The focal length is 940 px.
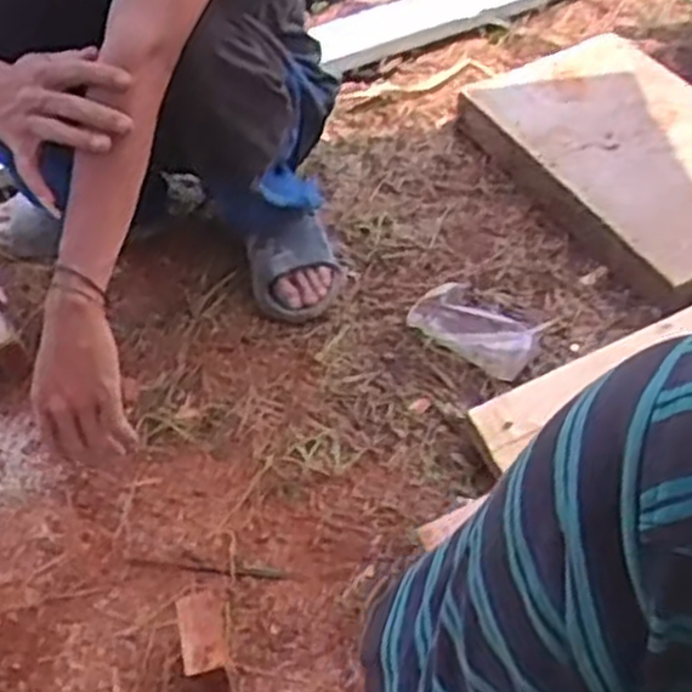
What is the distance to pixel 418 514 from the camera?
3.370 feet

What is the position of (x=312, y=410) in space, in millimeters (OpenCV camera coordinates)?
(-40, 79, 1136)

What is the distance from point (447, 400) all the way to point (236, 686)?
1.376 feet

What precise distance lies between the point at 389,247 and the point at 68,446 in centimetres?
59.7

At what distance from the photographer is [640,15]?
1.647 metres

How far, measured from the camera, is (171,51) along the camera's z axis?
33.26 inches

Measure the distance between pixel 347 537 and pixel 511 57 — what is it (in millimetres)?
1006

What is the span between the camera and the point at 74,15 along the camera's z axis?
3.798 ft

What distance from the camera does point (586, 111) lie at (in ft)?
4.611

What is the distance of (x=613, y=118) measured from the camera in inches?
54.81

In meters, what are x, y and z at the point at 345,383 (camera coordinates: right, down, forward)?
(0.000, 0.046, 1.165)

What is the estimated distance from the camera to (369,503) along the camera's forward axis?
103.8cm

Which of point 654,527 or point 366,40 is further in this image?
point 366,40

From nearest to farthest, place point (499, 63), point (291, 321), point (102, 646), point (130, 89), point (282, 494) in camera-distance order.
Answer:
point (130, 89), point (102, 646), point (282, 494), point (291, 321), point (499, 63)

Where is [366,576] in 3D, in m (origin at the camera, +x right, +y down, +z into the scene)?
(0.021, 0.240, 0.970)

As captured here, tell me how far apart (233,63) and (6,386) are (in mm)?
505

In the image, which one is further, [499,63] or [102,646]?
[499,63]

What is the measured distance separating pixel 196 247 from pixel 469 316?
406mm

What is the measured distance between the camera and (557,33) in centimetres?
171.5

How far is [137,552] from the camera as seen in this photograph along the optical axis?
1006mm

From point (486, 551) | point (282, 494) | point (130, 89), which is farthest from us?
point (282, 494)

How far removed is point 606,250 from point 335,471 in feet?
1.599

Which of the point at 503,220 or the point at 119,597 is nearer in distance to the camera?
the point at 119,597
